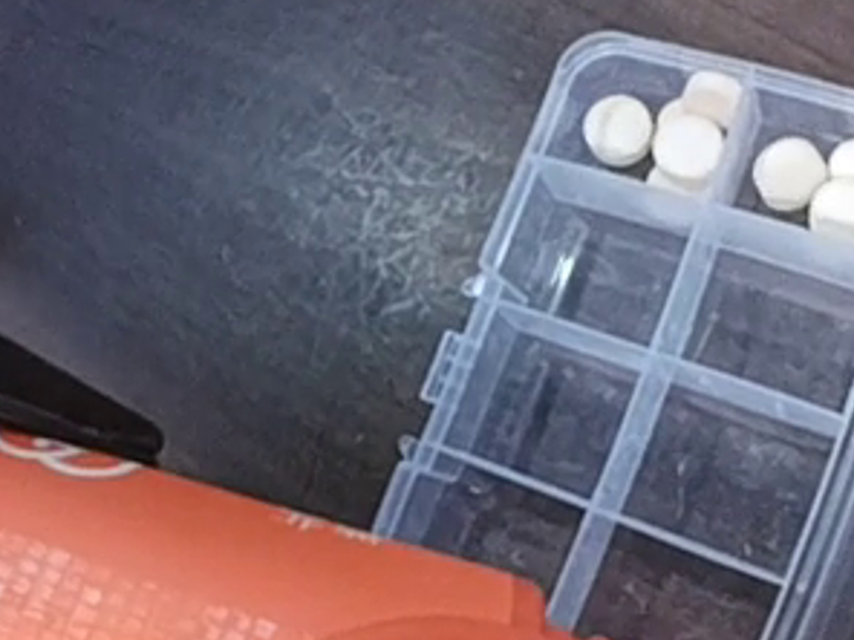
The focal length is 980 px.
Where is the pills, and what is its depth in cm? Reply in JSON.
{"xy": [682, 131], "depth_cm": 16.8}
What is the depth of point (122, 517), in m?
0.104
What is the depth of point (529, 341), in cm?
17.1
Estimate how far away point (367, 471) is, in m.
0.179
